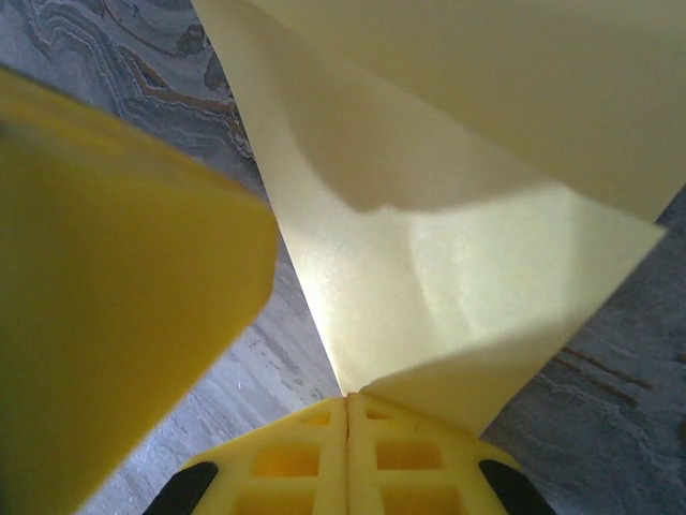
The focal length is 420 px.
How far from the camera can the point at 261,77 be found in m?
0.091

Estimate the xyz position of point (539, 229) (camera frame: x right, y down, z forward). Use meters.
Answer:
(0.032, -0.005, 0.069)

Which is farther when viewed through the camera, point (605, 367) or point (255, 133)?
point (255, 133)

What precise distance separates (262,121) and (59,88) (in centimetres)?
8.5

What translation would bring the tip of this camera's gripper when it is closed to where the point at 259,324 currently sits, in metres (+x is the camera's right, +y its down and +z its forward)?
(-0.022, -0.019, 0.012)

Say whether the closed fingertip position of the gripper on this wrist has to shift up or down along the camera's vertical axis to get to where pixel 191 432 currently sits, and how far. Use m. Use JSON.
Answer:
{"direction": "down", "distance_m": 0.019}

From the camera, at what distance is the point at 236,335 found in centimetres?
5.6

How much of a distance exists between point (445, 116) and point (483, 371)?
0.047 m

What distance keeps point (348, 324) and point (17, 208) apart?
0.070m

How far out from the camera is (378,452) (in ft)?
0.229

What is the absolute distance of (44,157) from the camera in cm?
2.7

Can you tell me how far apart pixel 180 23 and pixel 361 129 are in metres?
0.057

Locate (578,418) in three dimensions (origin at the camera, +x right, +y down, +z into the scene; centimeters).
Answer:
(4.0, 2.8, 7.1)

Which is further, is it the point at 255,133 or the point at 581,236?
the point at 255,133

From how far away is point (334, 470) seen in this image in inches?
2.40

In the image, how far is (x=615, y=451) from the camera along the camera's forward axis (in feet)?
0.227

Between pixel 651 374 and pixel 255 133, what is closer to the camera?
pixel 651 374

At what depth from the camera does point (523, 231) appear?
0.070 m

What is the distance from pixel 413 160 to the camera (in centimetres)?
7.7

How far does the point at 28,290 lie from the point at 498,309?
2.65 inches

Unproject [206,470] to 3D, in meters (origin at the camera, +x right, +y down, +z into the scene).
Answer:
(-0.020, 0.031, 0.061)

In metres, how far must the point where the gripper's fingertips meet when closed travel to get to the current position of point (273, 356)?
0.024

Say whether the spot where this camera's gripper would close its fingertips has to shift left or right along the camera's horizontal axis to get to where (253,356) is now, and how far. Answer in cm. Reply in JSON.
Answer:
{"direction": "left", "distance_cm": 2.5}

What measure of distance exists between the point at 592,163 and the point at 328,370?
0.067 m

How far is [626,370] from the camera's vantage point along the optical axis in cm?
6.6
